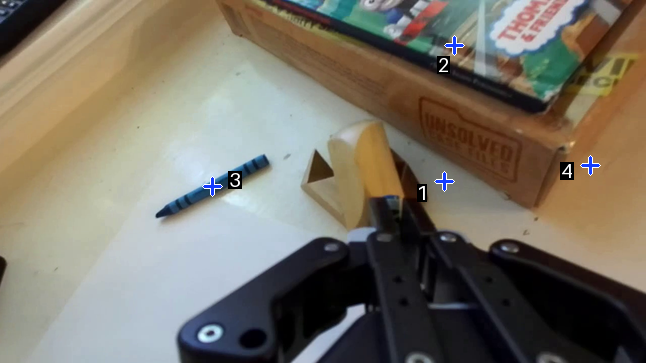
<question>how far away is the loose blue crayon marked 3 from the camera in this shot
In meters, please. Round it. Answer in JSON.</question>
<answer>{"result_m": 0.25}</answer>
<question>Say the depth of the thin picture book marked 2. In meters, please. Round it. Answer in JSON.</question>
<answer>{"result_m": 0.18}</answer>
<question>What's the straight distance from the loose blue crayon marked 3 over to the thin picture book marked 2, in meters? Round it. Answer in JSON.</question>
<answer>{"result_m": 0.17}</answer>
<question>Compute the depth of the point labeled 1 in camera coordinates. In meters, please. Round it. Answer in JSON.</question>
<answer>{"result_m": 0.21}</answer>
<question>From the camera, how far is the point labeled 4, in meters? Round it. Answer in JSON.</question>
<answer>{"result_m": 0.20}</answer>
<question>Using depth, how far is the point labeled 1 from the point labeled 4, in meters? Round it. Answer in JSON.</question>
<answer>{"result_m": 0.07}</answer>
